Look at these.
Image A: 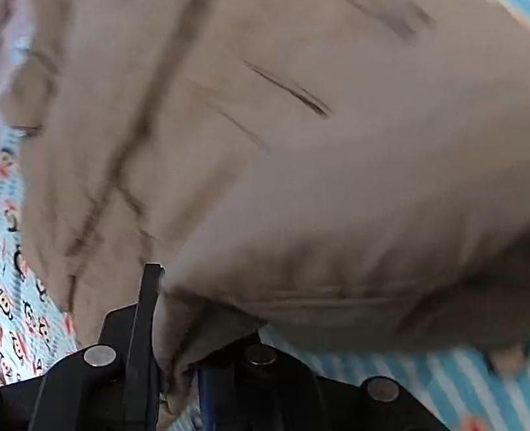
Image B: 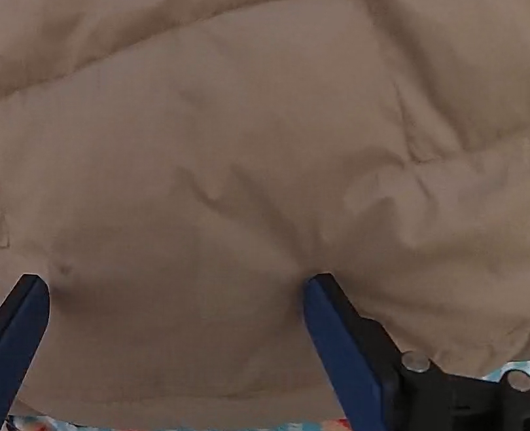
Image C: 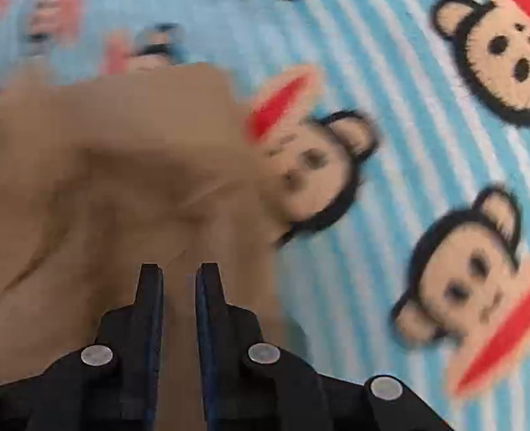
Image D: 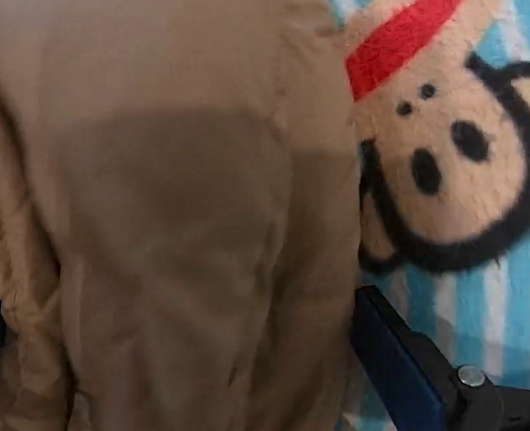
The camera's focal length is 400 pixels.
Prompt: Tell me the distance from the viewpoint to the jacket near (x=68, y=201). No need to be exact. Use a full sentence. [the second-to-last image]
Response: The camera's distance to the jacket near (x=68, y=201) comes out to 17 cm.

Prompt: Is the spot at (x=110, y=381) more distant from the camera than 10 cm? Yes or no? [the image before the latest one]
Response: no

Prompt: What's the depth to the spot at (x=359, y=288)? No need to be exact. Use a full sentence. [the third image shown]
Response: In camera coordinates, the spot at (x=359, y=288) has a depth of 18 cm.

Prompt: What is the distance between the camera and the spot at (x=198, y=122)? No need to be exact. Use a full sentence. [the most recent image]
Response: Measured from the camera, the spot at (x=198, y=122) is 8 cm away.

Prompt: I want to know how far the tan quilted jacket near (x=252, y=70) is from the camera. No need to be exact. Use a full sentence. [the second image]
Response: The depth of the tan quilted jacket near (x=252, y=70) is 12 cm.

